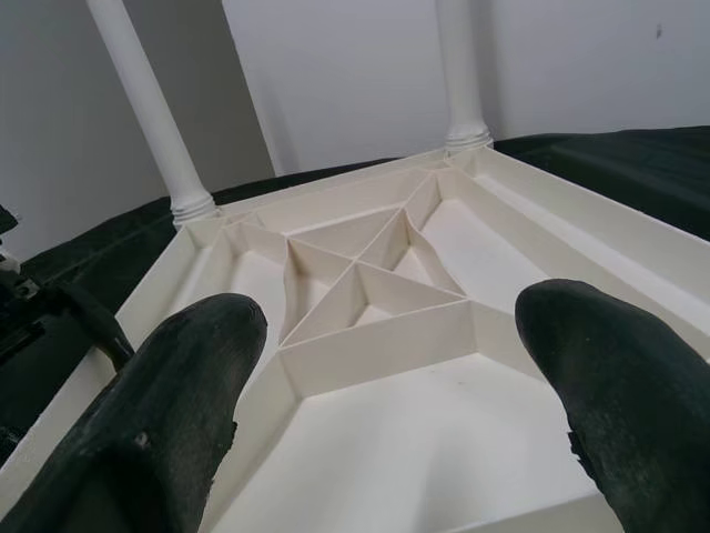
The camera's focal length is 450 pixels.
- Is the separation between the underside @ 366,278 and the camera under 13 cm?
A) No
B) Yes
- A
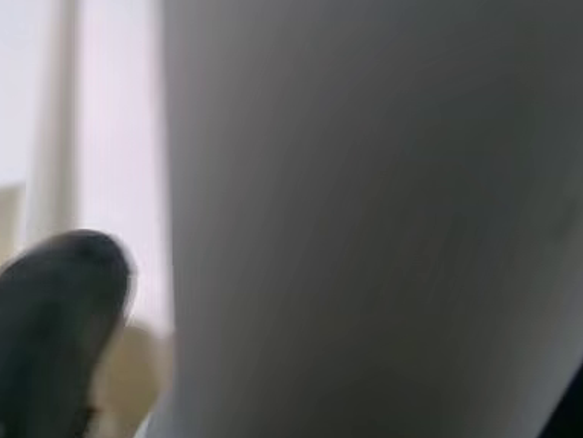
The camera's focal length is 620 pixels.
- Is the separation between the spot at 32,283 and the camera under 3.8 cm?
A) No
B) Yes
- A
